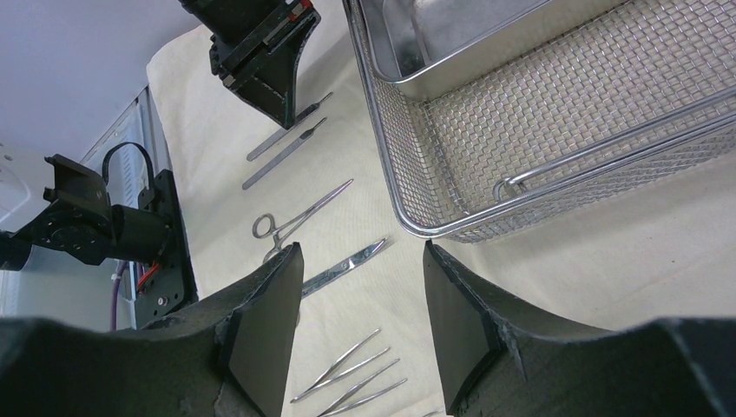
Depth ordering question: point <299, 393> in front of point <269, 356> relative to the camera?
No
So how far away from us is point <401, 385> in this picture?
Its depth is about 26.8 cm.
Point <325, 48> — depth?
Maybe 40.7 cm.
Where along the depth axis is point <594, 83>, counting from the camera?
25.2 cm.
